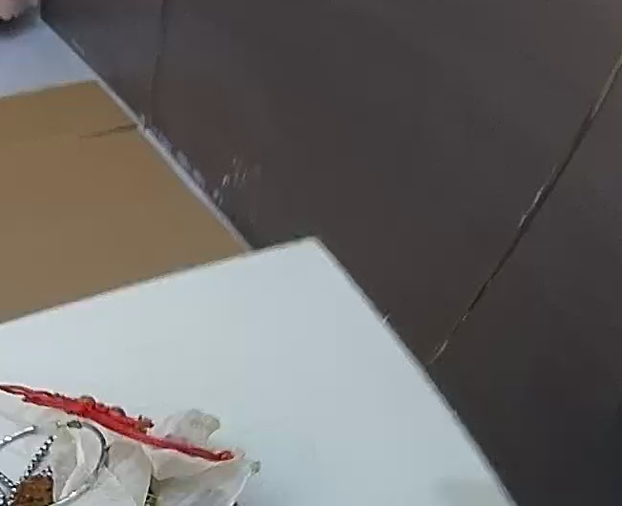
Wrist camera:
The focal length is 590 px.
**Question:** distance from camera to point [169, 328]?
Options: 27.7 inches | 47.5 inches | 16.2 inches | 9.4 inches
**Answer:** 9.4 inches

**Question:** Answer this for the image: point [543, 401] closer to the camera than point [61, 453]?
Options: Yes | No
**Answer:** No

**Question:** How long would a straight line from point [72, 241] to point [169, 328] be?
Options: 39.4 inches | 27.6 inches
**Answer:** 27.6 inches

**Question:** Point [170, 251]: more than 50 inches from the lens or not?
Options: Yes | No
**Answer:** No

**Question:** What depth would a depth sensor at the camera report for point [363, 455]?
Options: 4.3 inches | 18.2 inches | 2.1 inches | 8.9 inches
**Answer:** 8.9 inches

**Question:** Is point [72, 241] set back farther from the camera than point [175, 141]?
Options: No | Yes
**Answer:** No

